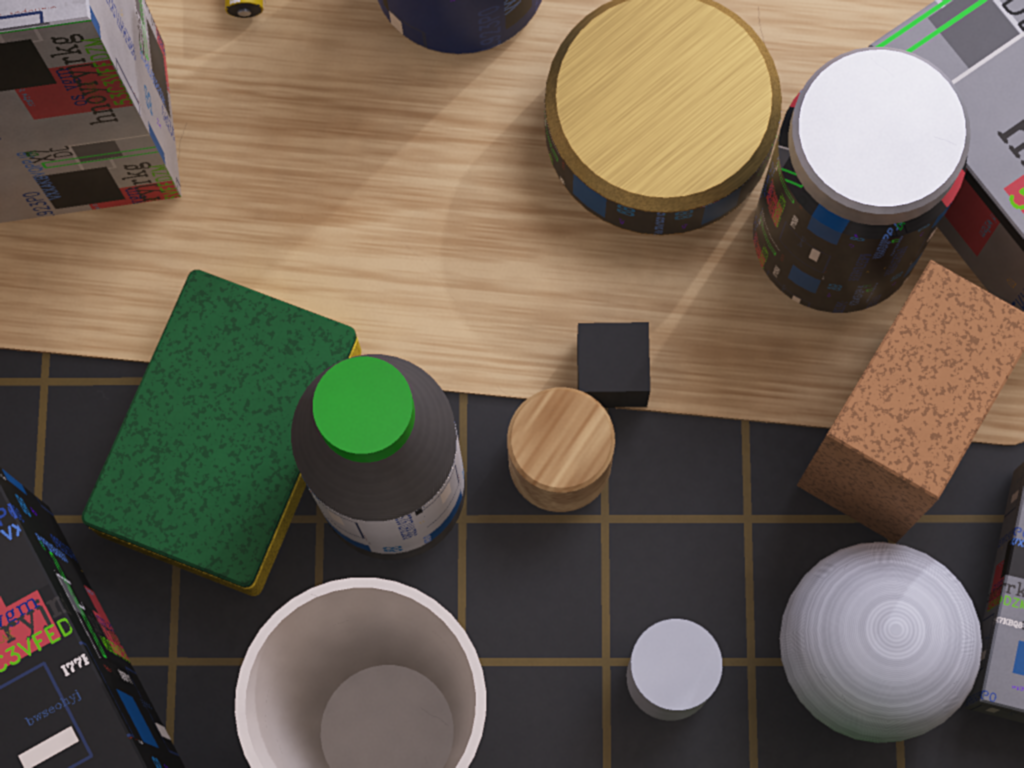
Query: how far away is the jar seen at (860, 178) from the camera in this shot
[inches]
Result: about 26.2 inches
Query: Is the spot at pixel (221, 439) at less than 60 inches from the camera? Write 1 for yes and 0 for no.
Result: 1
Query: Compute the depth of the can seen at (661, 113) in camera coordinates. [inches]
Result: about 29.7 inches
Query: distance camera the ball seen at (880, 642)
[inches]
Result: about 26.7 inches
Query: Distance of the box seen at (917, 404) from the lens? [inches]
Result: about 26.6 inches
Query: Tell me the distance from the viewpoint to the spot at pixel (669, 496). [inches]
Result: about 29.9 inches
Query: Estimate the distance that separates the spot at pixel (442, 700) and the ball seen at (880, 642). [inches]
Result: about 6.2 inches
